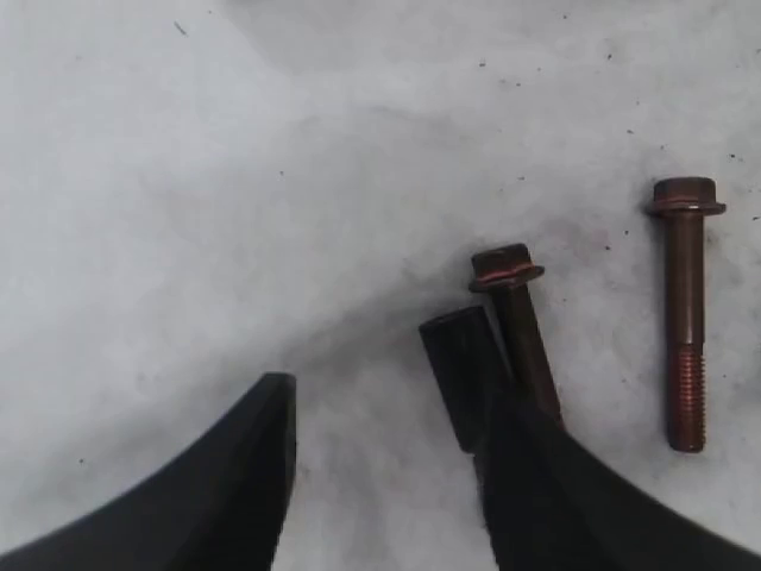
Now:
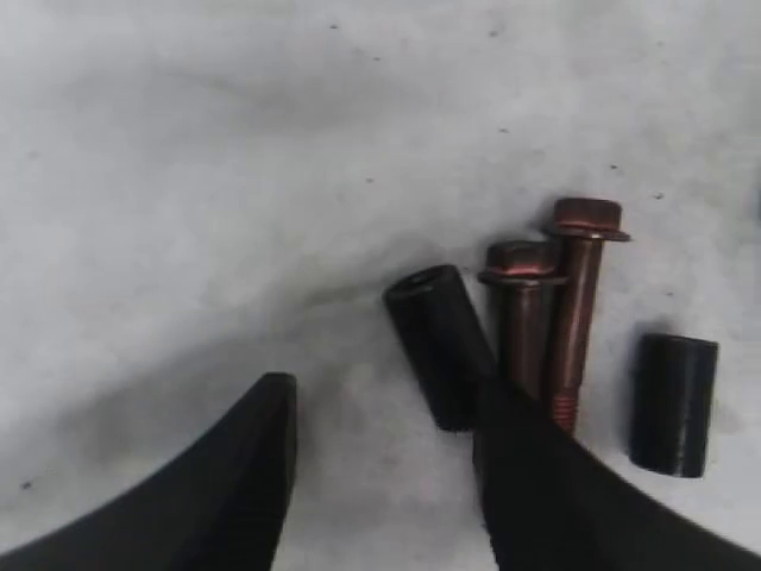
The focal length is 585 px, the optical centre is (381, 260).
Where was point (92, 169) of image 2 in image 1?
[321, 176]
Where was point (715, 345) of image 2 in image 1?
out of view
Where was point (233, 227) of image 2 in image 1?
[420, 215]
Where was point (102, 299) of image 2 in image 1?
[330, 270]
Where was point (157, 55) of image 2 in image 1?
[362, 91]
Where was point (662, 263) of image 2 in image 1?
out of view
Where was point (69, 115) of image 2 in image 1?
[305, 139]
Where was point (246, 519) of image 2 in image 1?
on the gripper
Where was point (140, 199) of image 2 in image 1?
[354, 196]
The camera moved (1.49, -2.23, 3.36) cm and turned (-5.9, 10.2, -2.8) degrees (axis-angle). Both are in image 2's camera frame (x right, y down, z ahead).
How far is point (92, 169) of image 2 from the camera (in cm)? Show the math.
Match in image 1: (321, 176)
Lens distortion: small
Without the rotation = (321, 176) rotated by (5.9, -10.2, 2.8) degrees = (216, 103)
Parallax in x = 216 - 92 = 124 px
Pixels from centre = 216 - 381 = -165 px
Depth = (focal length * move right - pixels from centre * move ahead) / parallax = (585 * 1.49 - (-165) * 3.36) / 124 = (871.65 - (-554.4)) / 124 = 1426.05 / 124 = 11.5 cm
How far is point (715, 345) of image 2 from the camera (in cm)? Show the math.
Match in image 1: out of view, so can't triangulate
Depth ≈ 15.1 cm
